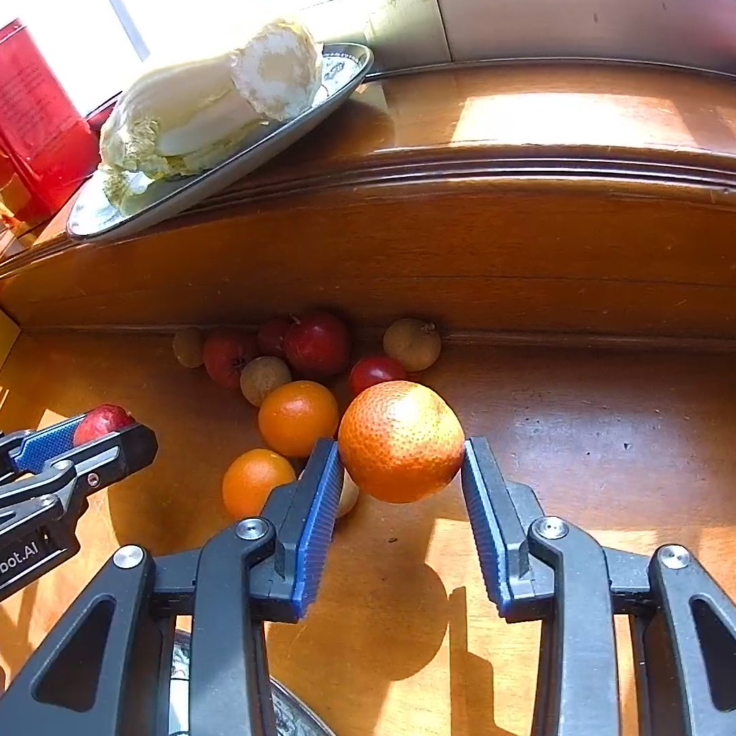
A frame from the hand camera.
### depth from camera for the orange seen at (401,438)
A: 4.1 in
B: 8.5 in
A

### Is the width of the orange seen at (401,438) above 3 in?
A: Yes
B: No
B

